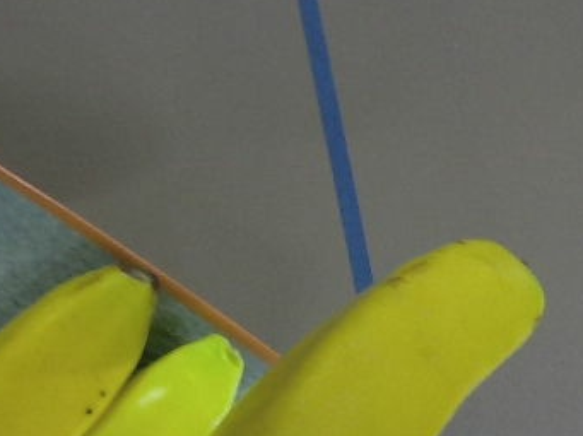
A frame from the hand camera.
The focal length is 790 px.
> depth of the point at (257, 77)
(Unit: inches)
About 12.8 inches.
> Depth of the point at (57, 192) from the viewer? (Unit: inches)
About 11.0 inches.
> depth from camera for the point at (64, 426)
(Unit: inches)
About 8.6 inches.
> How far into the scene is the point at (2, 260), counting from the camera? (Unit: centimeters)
About 24.9 centimeters.
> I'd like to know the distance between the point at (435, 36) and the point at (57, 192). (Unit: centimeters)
About 19.0 centimeters.
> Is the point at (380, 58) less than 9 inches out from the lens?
Nope.
